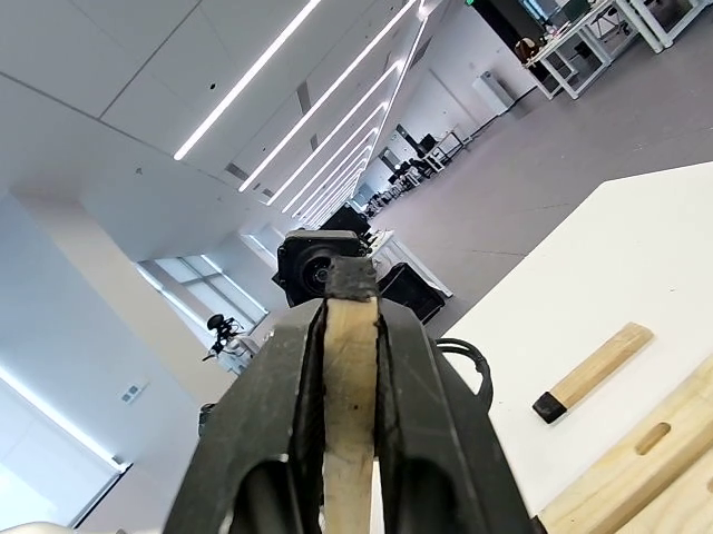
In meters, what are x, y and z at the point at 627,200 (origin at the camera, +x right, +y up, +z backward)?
(0.419, 0.135, -0.514)

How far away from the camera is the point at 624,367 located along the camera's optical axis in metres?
0.32

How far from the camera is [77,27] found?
5.708ft

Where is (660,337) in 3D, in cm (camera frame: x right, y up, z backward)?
(28.8, -4.5, -31.6)

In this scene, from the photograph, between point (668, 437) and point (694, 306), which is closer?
point (668, 437)

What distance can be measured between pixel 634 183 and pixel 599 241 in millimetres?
136

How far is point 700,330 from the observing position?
29.0 centimetres

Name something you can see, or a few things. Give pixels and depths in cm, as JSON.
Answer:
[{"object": "leg", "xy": [349, 389], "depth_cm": 7.7}]

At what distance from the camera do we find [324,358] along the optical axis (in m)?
0.07

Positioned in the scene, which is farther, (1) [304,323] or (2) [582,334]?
(2) [582,334]

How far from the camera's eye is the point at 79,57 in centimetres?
186.8

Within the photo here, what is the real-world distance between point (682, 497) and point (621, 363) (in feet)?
0.48

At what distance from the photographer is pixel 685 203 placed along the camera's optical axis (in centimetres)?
41.4

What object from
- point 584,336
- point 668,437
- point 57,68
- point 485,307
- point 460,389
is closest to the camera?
point 460,389

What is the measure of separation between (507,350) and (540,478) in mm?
196

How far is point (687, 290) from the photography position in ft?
1.07

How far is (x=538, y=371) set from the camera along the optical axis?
16.00 inches

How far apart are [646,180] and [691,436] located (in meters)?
0.45
